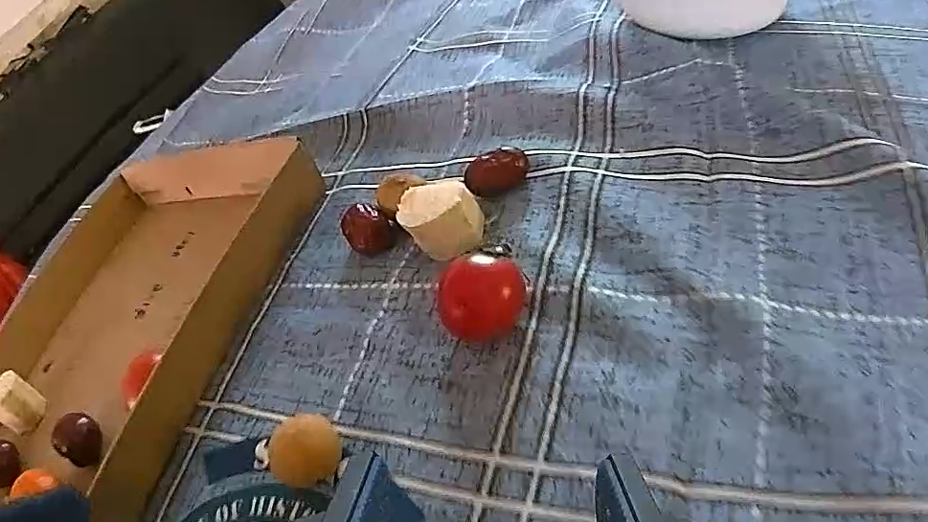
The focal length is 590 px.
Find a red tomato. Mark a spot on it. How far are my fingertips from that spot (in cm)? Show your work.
Where the fingertips would meet: pixel (492, 478), depth ≈ 12.9 cm
Red tomato: pixel (480, 298), depth ≈ 20.9 cm
Forward = object depth - fingertip depth = 20.9 - 12.9 = 8.0 cm
Right of the fingertips ≈ -0.4 cm
Down from the fingertips ≈ -4.3 cm
Straight-line distance = sqrt(forward^2 + right^2 + down^2) = sqrt(8.0^2 + (-0.4)^2 + (-4.3)^2) = 9.1 cm
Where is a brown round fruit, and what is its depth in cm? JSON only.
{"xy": [496, 172], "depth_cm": 26.7}
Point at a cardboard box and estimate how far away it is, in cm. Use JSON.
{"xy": [171, 259], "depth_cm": 33.7}
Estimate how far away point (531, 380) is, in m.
0.207
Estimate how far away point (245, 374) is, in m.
0.252
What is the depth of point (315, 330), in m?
0.256
